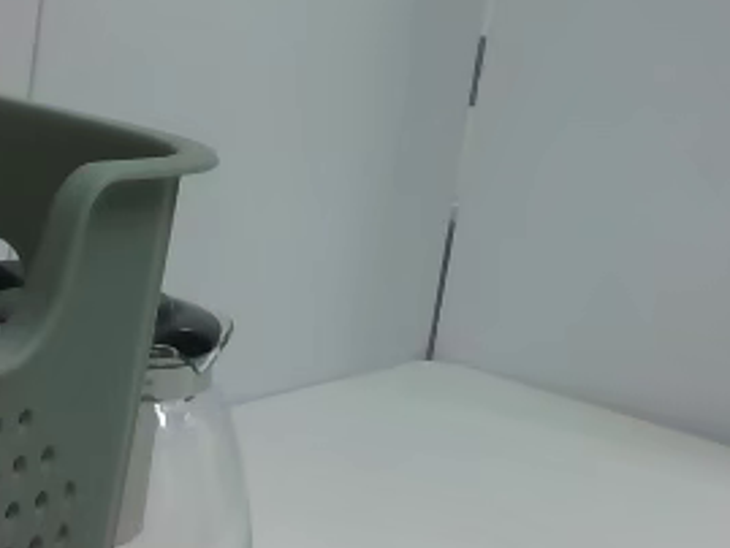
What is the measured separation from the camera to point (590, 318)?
102.4cm

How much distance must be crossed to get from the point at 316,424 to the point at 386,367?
0.15 m

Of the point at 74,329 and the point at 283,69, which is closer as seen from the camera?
the point at 74,329

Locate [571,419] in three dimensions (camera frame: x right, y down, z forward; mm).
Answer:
(121, 85, 983)

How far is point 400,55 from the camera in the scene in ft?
3.13

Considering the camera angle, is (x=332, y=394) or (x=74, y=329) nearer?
(x=74, y=329)

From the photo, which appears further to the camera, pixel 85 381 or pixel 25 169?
pixel 25 169

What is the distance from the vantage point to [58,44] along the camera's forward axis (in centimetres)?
70.5

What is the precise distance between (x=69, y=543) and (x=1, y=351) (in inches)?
2.63

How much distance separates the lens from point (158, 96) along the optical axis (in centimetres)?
77.3

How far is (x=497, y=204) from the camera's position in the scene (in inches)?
41.06

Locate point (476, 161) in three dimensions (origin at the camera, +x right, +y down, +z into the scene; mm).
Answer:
(70, -71, 1046)

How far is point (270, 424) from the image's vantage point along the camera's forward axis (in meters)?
0.87

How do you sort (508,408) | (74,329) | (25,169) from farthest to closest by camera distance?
(508,408), (25,169), (74,329)

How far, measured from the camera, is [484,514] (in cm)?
78.6

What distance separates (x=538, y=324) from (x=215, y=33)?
335mm

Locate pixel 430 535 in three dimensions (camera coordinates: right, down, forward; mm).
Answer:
(29, 116, 743)

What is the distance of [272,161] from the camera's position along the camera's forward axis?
867mm

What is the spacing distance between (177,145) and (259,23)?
0.45m

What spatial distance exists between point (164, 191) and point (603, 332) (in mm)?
680

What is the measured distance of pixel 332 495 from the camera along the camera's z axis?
0.78m

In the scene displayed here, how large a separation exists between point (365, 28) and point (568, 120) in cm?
16.5

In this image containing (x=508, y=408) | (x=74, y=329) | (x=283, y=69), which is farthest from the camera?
(x=508, y=408)
